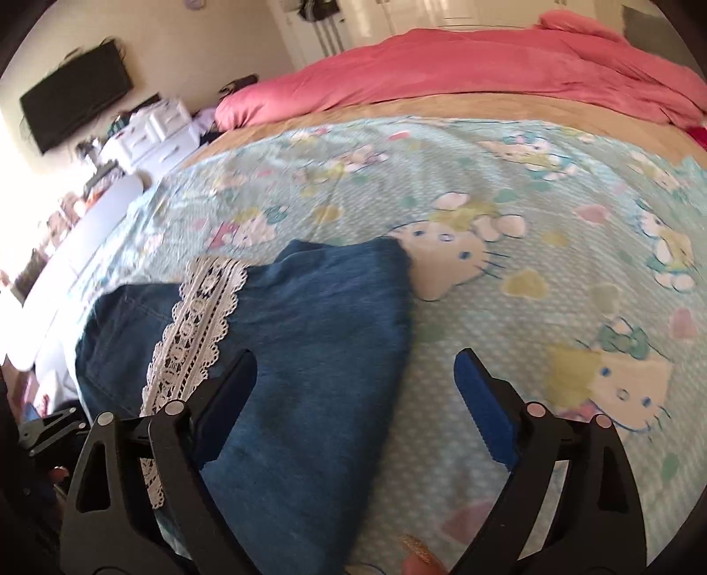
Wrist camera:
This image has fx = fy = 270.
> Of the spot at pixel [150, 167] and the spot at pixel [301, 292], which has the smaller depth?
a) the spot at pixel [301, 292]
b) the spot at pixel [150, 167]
a)
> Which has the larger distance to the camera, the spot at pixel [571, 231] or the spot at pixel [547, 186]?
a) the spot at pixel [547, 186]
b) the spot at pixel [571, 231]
a)
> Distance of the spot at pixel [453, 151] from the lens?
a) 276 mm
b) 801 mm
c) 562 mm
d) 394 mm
a)
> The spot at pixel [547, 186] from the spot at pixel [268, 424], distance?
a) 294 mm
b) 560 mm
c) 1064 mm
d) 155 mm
a)
